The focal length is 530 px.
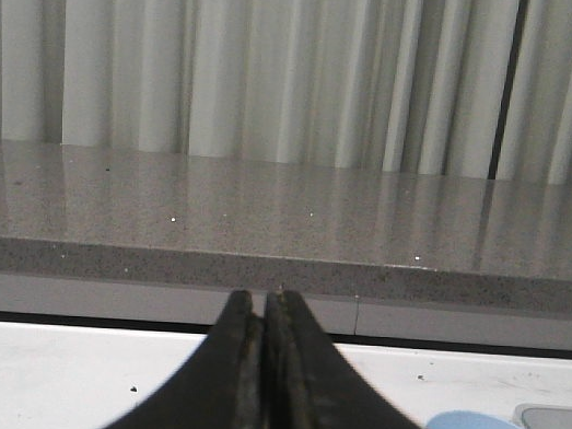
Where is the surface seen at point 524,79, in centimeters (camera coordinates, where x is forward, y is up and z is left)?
(117.5, 29.1, -51.3)

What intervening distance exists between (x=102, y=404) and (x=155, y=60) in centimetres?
82.9

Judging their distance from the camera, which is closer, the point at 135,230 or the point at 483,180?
the point at 135,230

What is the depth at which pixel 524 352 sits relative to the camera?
62.0cm

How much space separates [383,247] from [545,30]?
2.595 feet

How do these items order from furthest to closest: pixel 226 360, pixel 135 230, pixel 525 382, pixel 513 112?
pixel 513 112, pixel 135 230, pixel 525 382, pixel 226 360

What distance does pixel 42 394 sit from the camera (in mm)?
463

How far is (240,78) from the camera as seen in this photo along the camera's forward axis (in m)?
1.171

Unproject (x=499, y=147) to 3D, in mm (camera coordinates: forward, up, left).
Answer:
(1222, 151, -478)

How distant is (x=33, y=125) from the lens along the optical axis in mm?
1135

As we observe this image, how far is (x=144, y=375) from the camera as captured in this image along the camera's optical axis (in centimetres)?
50.7

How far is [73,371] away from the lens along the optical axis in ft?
1.646

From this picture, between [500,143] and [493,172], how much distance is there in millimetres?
66

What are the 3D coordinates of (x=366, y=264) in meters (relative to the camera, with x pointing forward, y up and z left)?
(0.585, -0.054, -0.088)

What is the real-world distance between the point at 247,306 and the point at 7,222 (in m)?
0.577

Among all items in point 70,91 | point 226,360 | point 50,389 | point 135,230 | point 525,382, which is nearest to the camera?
point 226,360

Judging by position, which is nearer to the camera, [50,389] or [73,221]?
[50,389]

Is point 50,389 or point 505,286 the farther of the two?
point 505,286

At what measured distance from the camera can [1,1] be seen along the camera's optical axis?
1.065 metres

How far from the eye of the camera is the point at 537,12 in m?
1.137

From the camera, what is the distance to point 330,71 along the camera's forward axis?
1.174 m

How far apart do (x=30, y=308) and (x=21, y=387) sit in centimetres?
13.8

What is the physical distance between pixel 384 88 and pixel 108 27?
1.973 feet
